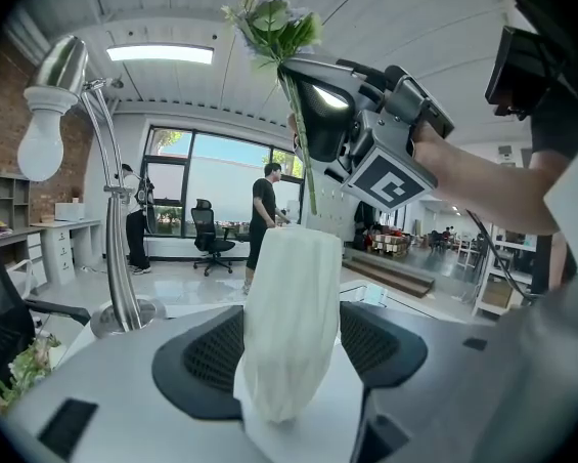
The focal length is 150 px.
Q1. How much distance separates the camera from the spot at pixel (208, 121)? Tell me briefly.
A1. That's 229 cm.

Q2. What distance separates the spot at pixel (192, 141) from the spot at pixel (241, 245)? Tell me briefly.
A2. ~228 cm

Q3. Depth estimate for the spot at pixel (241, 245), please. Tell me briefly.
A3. About 296 cm.

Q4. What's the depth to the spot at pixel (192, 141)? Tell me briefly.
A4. The spot at pixel (192, 141) sits about 246 cm away.

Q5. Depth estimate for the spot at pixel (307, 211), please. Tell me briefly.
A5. Around 354 cm.

